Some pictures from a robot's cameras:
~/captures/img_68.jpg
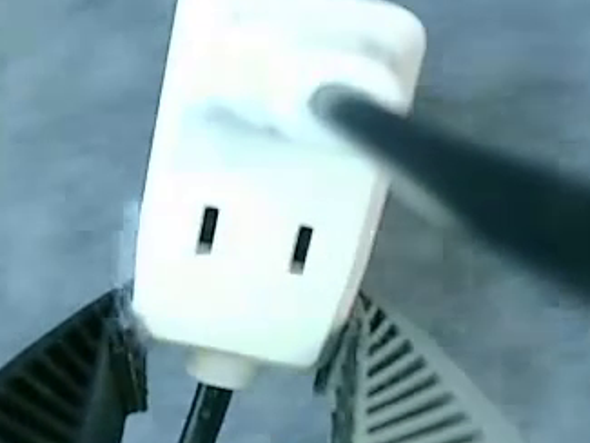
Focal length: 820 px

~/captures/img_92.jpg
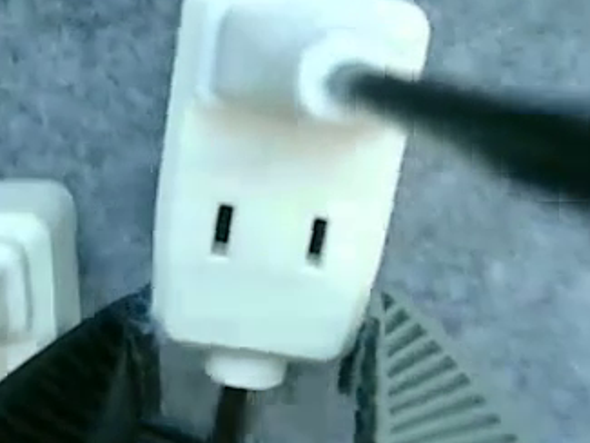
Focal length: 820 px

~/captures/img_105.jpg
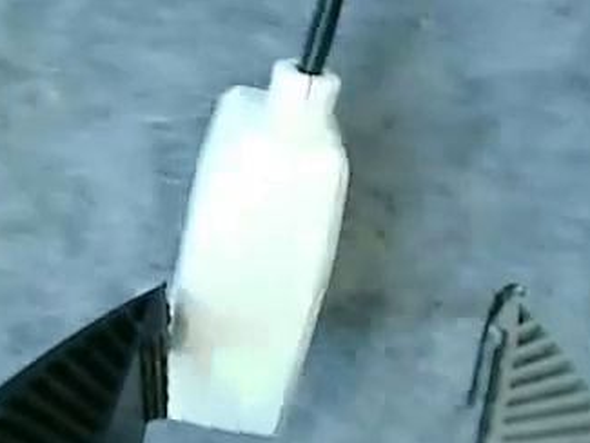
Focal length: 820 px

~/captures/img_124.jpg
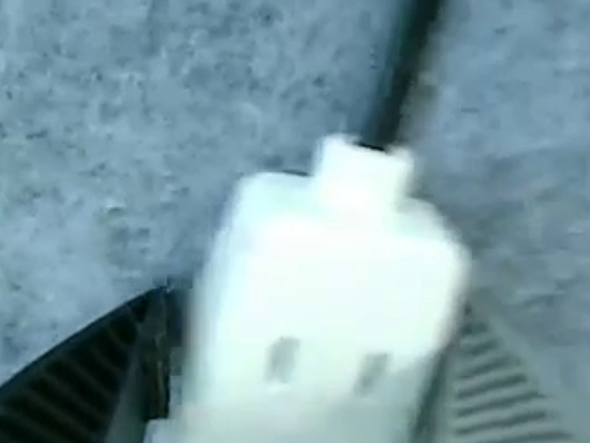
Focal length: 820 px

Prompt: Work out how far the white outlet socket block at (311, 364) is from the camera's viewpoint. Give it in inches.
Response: I'd estimate 4.1 inches.

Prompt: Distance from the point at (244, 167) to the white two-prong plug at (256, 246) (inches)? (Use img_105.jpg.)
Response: About 0.5 inches.

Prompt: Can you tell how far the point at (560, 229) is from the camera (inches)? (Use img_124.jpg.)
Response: About 4.5 inches.

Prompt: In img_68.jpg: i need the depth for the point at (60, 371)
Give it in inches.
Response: Looks like 4.1 inches.

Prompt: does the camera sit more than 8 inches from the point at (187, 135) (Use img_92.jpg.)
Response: no

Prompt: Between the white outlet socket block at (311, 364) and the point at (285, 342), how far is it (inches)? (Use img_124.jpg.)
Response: Approximately 0.2 inches.

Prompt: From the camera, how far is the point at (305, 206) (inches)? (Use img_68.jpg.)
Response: Estimated at 4.2 inches.

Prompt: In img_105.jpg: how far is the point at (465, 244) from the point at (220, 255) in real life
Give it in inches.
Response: Roughly 1.9 inches.

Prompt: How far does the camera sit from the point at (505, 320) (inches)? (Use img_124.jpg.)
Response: Close to 4.8 inches.

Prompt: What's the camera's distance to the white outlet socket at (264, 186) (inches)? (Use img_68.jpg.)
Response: About 4.2 inches from the camera.

